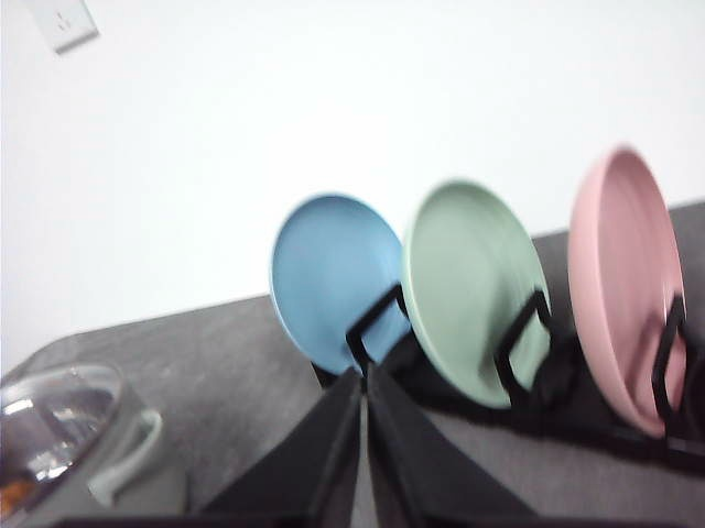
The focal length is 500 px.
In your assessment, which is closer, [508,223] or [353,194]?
[508,223]

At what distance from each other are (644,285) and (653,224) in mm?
52

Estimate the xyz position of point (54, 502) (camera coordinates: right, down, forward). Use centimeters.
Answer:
(-20.4, 15.9, 33.0)

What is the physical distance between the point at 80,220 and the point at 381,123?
580 mm

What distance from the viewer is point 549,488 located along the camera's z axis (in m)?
0.365

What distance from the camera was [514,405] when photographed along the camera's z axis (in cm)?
41.4

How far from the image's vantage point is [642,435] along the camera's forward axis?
353mm

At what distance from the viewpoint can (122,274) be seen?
0.944 metres

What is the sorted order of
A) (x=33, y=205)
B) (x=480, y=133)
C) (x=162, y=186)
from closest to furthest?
(x=480, y=133), (x=162, y=186), (x=33, y=205)

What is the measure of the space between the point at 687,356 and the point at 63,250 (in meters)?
0.989

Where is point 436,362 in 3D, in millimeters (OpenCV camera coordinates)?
(56, 76, 376)

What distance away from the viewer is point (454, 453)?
83 millimetres

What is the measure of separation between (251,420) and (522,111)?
0.520 m

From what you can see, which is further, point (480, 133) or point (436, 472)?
point (480, 133)

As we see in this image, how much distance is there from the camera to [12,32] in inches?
30.07

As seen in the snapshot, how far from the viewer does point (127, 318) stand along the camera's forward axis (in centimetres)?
99.2

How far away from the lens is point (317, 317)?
531mm

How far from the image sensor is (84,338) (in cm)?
99.1

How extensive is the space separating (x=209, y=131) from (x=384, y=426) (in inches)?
30.09

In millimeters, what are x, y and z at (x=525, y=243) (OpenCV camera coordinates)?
(167, -19, 508)

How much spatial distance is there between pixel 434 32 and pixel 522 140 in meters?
0.186

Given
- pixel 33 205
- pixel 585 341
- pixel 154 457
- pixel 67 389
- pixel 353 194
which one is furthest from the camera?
pixel 33 205

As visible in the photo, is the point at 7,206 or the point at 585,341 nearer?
the point at 585,341
